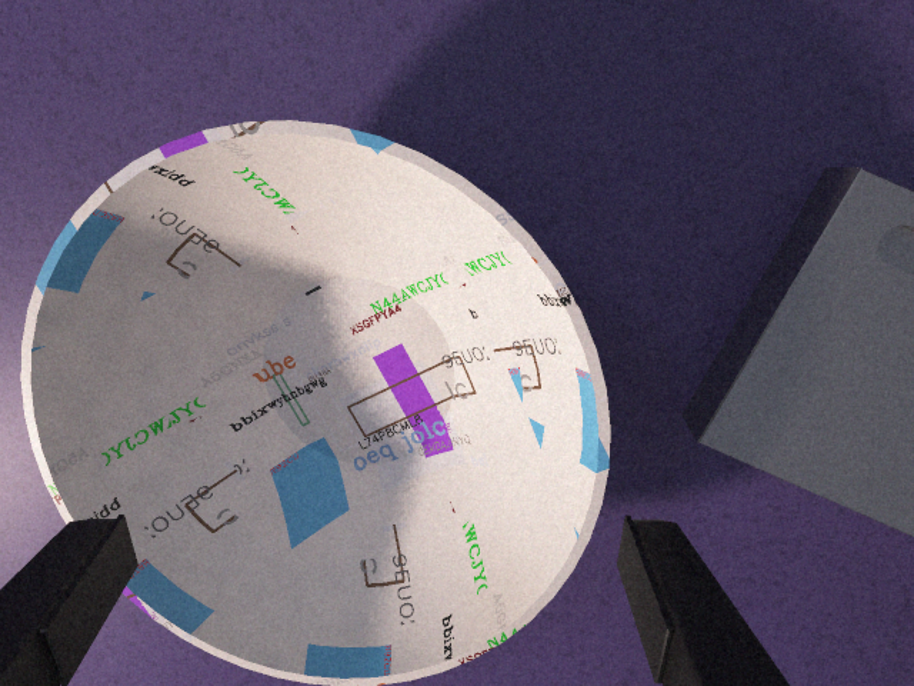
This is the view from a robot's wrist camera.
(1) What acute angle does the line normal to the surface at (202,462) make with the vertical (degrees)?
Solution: approx. 47 degrees
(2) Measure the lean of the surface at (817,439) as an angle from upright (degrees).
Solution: approx. 90 degrees
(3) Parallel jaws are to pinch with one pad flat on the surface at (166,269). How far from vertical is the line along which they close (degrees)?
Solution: approx. 50 degrees
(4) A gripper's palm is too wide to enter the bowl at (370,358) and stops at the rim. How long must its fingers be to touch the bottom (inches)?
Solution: approx. 2.1 inches
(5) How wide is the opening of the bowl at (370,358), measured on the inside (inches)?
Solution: approx. 6.2 inches
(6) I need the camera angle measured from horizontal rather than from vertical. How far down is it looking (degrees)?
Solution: approx. 72 degrees
